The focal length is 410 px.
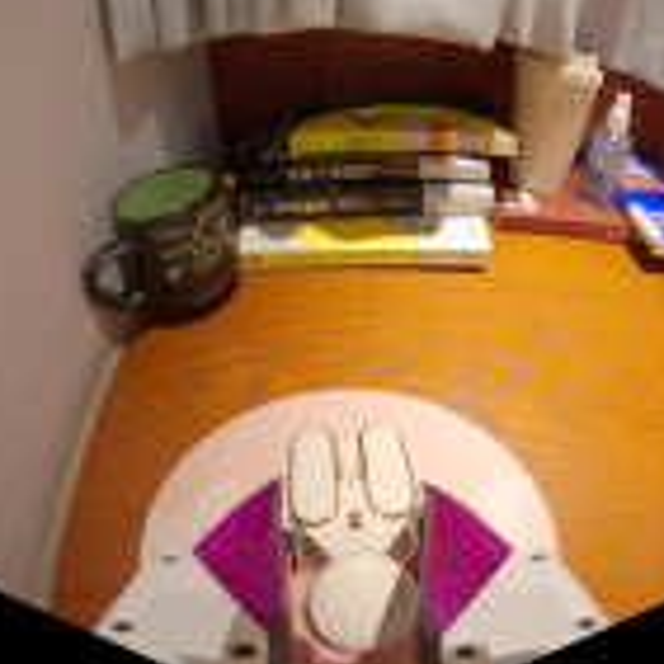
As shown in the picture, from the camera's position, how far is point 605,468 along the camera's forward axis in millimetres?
209

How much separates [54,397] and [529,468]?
300mm

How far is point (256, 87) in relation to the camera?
0.425m

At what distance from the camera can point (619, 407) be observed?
0.774ft

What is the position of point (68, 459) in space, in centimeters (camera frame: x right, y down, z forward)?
(-17.9, 8.6, 22.7)

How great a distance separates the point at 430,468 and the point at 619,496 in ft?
0.419

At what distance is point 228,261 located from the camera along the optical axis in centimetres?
30.1

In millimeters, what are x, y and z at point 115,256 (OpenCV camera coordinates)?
(-148, -51, 250)

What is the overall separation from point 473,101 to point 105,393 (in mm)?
458

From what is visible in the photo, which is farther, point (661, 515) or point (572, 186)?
point (572, 186)

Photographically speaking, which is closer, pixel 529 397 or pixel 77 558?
pixel 77 558

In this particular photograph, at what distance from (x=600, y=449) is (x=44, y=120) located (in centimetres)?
40.8

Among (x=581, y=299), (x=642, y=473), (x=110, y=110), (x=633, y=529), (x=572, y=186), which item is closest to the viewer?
(x=633, y=529)

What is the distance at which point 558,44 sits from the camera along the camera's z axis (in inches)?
8.77

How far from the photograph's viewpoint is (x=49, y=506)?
19.9cm

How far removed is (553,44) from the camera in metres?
0.224

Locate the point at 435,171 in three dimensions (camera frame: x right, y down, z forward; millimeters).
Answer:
(87, -135, 322)

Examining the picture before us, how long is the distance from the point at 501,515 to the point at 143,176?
0.339 meters

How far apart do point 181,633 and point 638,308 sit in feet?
1.295

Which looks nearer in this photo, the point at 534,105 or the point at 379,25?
the point at 379,25

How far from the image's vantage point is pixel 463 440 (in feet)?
0.758

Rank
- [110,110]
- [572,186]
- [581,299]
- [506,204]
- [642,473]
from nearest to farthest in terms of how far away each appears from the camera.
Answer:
1. [642,473]
2. [110,110]
3. [581,299]
4. [506,204]
5. [572,186]

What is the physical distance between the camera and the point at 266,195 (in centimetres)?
34.0
